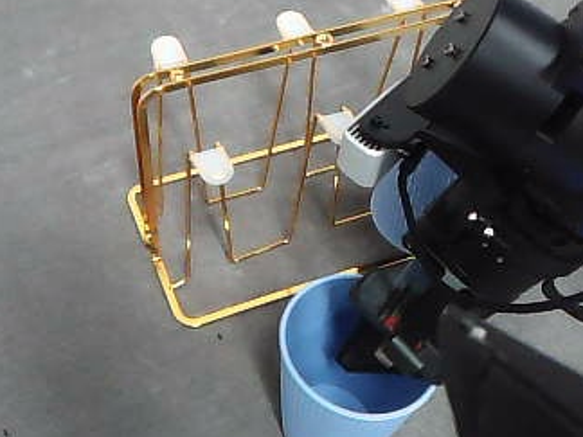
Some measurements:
Say the depth of the spot at (328, 396). (in m) Answer in JSON.
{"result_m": 0.515}
What's the length of the vector from the spot at (179, 214) to the spot at (456, 346)? (in m) Answer in JSON.
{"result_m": 0.488}
Estimate the camera's range to the spot at (348, 231). (in m) Answer in JSON.
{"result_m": 0.608}
Is the spot at (179, 214) nearer to the camera than the spot at (456, 346), or the other way round? Answer in JSON.
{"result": "spot at (456, 346)"}
Work out how far the spot at (387, 409) is from the camera's viewpoint. (in m) Answer in JSON.
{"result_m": 0.478}
Report the depth value at the spot at (49, 67). (in m) Answer in JSON.
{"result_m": 0.687}
What's the camera's distance to the spot at (556, 396)? (in m) Answer in JSON.
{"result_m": 0.104}
